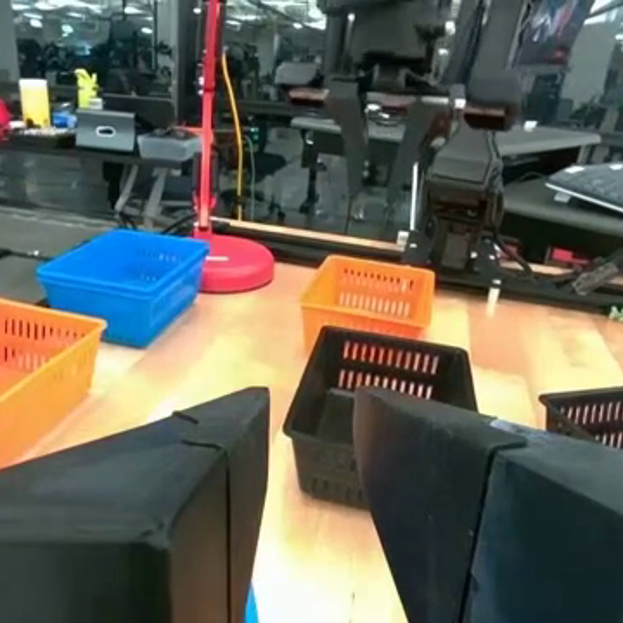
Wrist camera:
Tell me if the blue basket at (97,282) is wider than 14 in. no
Find the distance between the blue basket at (97,282) and the camera. In inches, please. 18.9 in
Give an estimate of the distance between the blue basket at (97,282) and the dark basket at (359,360). In inches, please. 9.1 in
